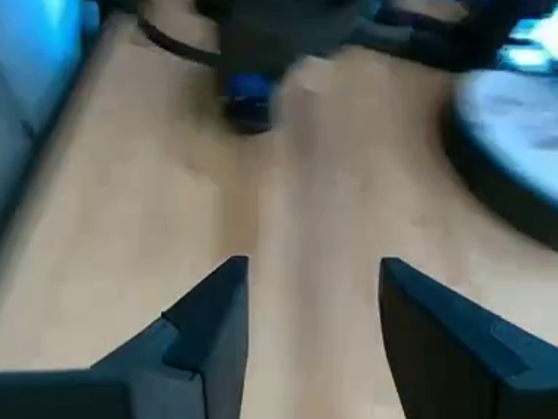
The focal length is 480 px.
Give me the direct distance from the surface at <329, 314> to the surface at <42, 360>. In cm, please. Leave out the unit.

15

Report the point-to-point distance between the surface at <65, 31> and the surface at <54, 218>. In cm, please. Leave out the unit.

17

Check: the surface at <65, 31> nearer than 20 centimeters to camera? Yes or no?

no

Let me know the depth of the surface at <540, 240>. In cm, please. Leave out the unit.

36

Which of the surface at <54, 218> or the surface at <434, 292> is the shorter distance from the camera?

surface at <434, 292>

